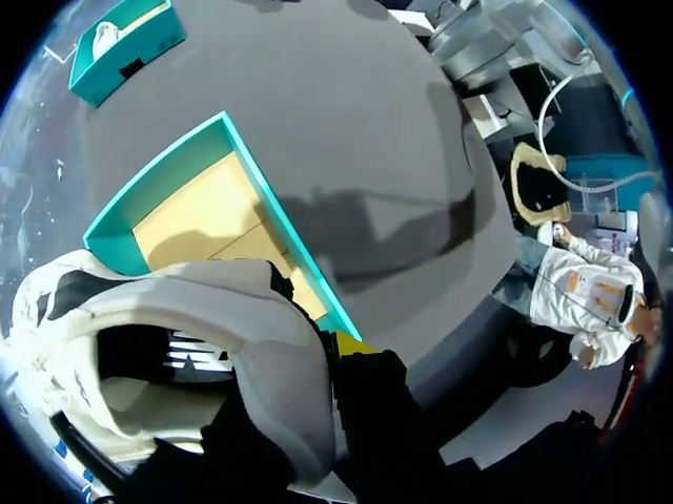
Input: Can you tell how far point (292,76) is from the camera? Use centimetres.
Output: 35.5 cm
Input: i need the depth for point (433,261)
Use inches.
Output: 18.9 in
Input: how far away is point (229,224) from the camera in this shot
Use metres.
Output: 0.365 m
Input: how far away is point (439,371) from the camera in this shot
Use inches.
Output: 61.8 in
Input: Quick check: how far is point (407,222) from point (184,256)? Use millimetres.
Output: 450 mm
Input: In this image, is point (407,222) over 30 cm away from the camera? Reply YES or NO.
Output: YES
